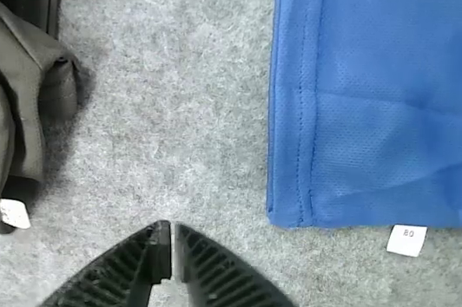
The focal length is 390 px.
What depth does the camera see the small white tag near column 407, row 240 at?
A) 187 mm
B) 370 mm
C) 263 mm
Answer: A
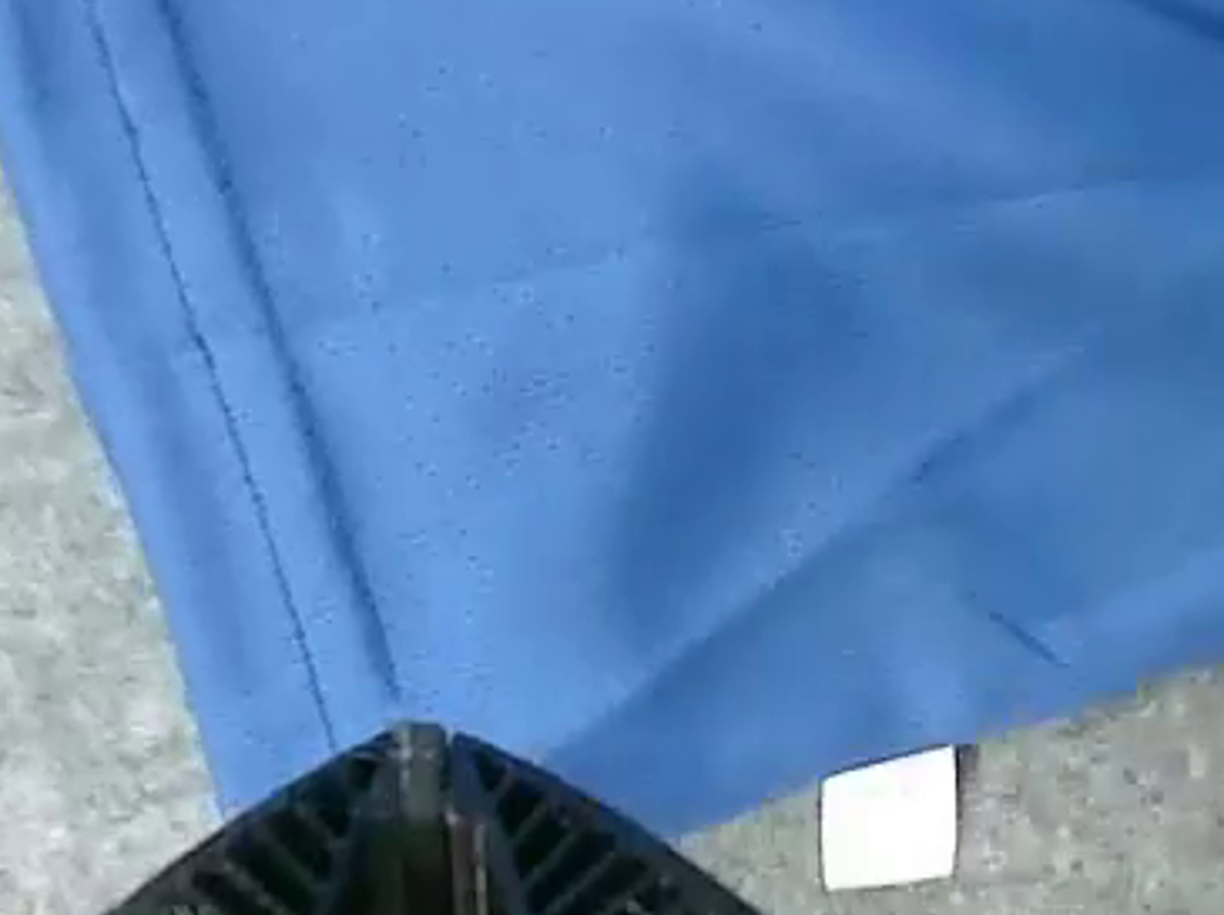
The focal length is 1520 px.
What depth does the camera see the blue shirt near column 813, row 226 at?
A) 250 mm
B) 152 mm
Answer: B
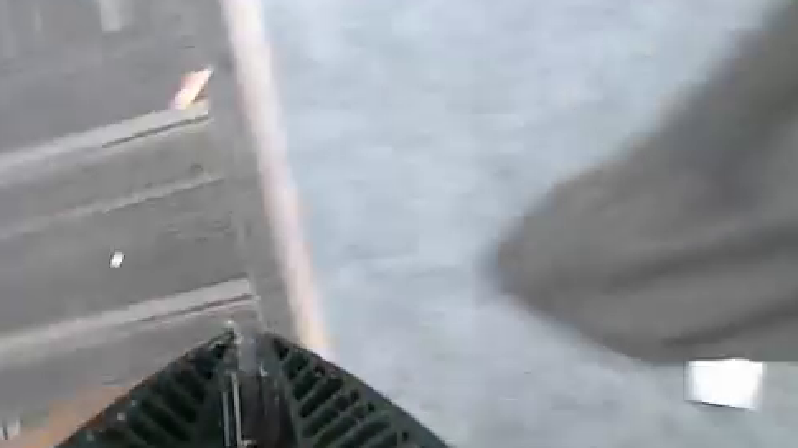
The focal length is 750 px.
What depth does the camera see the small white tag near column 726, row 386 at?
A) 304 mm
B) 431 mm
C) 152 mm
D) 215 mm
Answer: D
